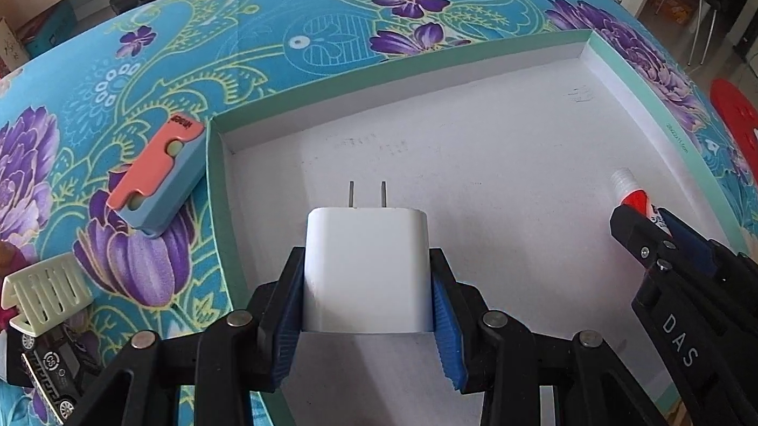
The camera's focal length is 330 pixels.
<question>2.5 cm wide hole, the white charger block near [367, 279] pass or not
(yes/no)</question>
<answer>No.</answer>
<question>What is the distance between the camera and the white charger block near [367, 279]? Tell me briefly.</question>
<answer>The depth is 9.5 cm.</answer>
